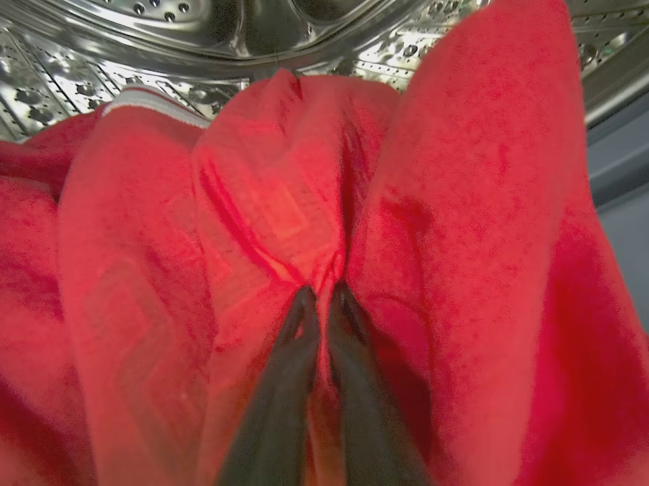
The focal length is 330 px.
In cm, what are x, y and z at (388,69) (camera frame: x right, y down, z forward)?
(6.1, -16.7, 30.8)

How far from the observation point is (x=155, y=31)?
0.280 meters

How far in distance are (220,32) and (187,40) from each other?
0.031 metres

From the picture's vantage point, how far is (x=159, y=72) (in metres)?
0.292

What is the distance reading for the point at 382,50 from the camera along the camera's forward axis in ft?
1.012

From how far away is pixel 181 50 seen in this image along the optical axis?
298 millimetres

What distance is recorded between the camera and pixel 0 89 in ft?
0.742

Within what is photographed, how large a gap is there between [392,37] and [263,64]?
0.127 m

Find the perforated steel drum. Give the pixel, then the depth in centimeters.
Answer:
(36, 75), 24.0 centimeters

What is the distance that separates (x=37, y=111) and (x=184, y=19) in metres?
0.138

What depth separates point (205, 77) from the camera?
312 millimetres

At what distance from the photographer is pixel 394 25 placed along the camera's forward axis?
0.295 m

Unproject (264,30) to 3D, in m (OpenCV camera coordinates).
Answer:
(-0.055, -0.196, 0.297)

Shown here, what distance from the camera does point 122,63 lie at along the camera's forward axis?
27.6 centimetres
